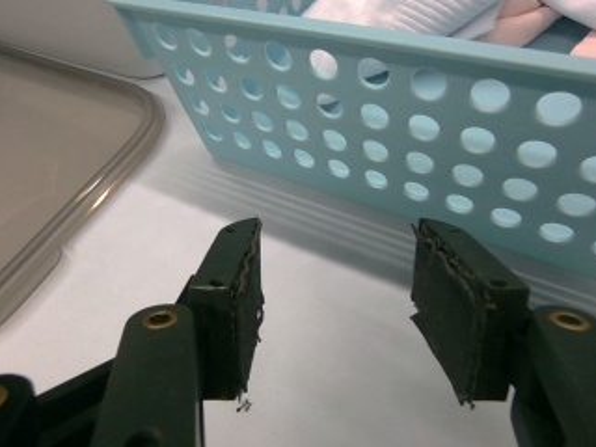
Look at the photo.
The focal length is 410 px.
lens-to-pixel (209,423) distance: 5 in
viewer distance to pixel (315,395): 5 in
farther of pixel (142,284) and pixel (451,250): Pixel (142,284)
pixel (358,94) observed depth: 5 in
distance pixel (209,423) to pixel (451,250): 4 in
camera range to pixel (254,257): 4 in
range to pixel (211,306): 3 in
